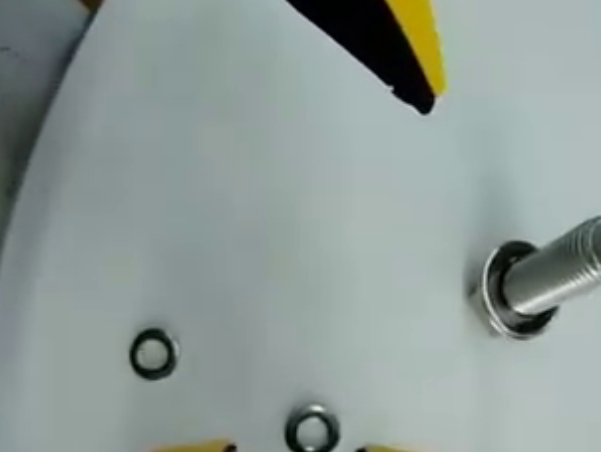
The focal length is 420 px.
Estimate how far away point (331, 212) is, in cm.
16.3
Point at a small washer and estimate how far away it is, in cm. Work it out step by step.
Location: (311, 435)
Endpoints: (285, 432), (339, 432)
Size in the image = 339 - 285 = 54 px
Real size ≈ 1.9 cm
Depth = focal length * real size / size in the image = 420 * 1.9 / 54 = 14.8 cm
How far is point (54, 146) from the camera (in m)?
0.18
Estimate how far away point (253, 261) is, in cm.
15.8
